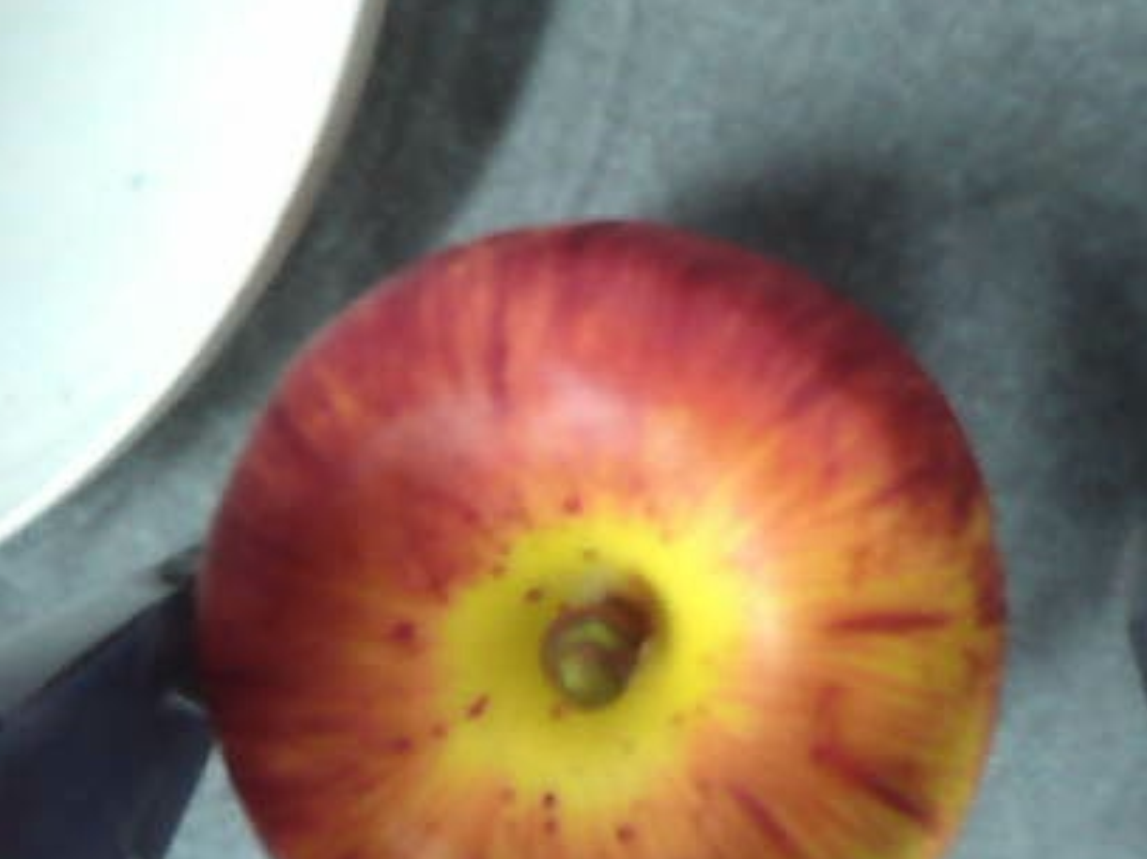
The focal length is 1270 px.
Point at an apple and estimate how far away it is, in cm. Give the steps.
Location: (604, 612)
Edge pixels: (200, 648), (999, 572)
Apparent size = √((999 − 200)² + (648 − 572)²) = 803 px
Physical size ≈ 6.4 cm
Distance from the camera = focal length × physical size ÷ apparent size = 1270 × 6.4 ÷ 803 = 10.1 cm
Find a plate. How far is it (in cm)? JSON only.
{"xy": [29, 74], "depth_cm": 18.0}
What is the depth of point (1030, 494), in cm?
15.1
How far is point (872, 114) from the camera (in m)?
0.156
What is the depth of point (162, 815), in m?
0.112
